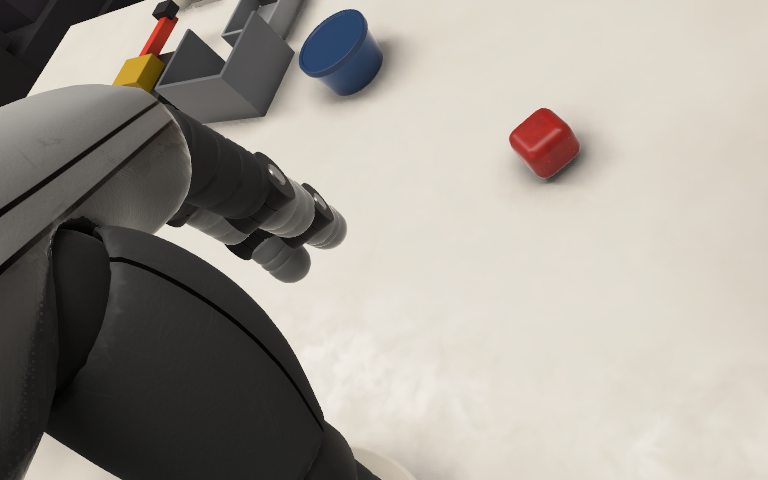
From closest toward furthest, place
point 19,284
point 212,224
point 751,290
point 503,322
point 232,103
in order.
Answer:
point 19,284 < point 212,224 < point 751,290 < point 503,322 < point 232,103

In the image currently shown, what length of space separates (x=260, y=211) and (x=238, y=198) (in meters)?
0.01

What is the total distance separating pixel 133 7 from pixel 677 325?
55.78 inches

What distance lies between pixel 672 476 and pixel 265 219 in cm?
39.3

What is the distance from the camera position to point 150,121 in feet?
0.39

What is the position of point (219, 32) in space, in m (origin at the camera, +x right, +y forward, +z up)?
(-0.295, 1.190, 0.373)

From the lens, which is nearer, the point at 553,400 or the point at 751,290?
the point at 751,290

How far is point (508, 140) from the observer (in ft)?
2.23

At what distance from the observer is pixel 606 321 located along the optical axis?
0.53 meters

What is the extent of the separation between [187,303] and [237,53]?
2.944 feet

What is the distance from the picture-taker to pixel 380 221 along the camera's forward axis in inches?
28.57

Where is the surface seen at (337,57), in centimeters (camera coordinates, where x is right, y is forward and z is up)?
(-5.8, 82.2, 22.6)

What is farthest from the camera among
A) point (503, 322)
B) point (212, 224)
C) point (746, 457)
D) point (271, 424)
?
point (503, 322)

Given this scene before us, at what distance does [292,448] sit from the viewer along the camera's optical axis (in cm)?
9.4

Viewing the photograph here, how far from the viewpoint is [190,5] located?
132.7cm

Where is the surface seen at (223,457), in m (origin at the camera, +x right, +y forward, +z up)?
(-0.021, 0.087, -0.029)

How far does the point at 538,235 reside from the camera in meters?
0.60

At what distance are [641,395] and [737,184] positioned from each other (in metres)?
0.18

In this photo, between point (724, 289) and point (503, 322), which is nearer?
point (724, 289)

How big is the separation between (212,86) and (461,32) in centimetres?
36.2

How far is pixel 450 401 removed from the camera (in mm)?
571

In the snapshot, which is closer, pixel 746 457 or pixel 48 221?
pixel 48 221

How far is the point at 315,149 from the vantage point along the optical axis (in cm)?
85.7
